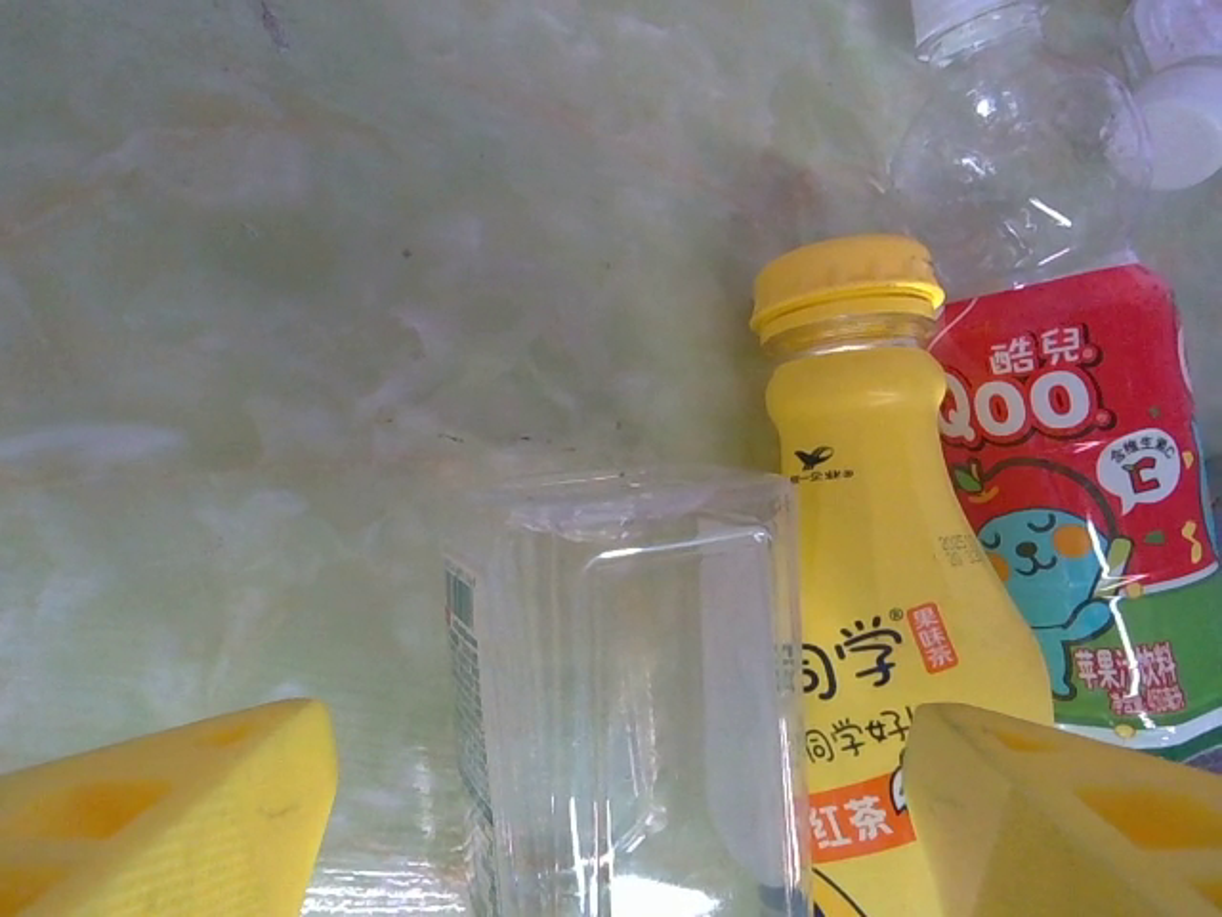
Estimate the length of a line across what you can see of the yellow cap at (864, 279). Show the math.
Actual size ≈ 4.0 cm
Edge pixels: (754, 295), (932, 270)
Apparent size = √((932 − 754)² + (295 − 270)²) = 180 px
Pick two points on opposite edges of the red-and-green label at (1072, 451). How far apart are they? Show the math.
Actual size ≈ 11.2 cm
Edge pixels: (1044, 284), (1121, 734)
Apparent size = √((1121 − 1044)² + (734 − 284)²) = 457 px
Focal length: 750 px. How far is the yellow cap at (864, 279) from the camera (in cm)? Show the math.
Depth = focal length × actual size / apparent size = 750 × 4.0 / 180 = 16.7 cm
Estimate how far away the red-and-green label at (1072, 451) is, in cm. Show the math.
Depth = focal length × actual size / apparent size = 750 × 11.2 / 457 = 18.4 cm
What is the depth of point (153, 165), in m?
0.139
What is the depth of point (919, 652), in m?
0.144
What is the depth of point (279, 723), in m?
0.085
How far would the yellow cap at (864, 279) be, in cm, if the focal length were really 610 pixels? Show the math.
Depth = focal length × actual size / apparent size = 610 × 4.0 / 180 = 13.6 cm
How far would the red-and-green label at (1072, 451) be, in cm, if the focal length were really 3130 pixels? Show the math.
Depth = focal length × actual size / apparent size = 3130 × 11.2 / 457 = 76.7 cm
